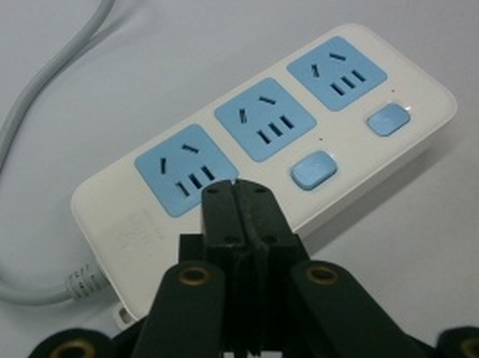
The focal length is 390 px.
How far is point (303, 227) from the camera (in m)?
0.157
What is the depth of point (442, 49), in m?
0.222
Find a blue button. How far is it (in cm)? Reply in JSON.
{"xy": [314, 170], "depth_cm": 16.0}
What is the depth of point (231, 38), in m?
0.239
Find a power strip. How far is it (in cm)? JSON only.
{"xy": [312, 132], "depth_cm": 17.0}
